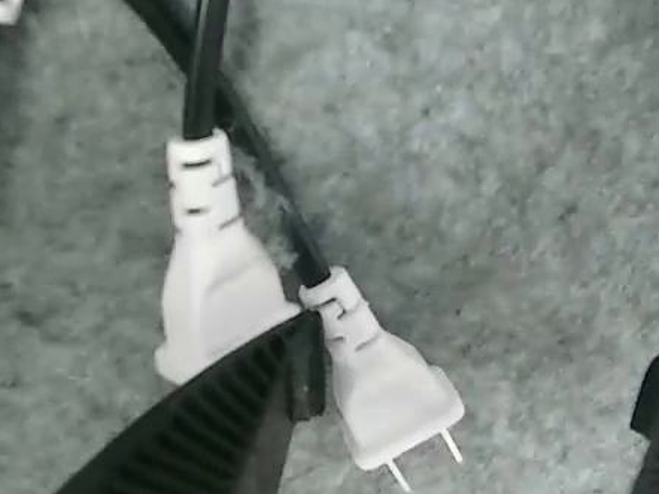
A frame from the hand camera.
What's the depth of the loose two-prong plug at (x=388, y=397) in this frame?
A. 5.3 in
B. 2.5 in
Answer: A
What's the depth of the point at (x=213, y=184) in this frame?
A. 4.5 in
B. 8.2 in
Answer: A
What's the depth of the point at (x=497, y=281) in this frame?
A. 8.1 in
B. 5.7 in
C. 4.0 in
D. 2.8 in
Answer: B
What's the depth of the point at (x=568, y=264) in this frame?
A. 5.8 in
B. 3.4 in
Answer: A
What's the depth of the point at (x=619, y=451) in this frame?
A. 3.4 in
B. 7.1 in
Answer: B
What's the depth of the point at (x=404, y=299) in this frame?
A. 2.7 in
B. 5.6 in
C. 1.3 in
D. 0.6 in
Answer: B
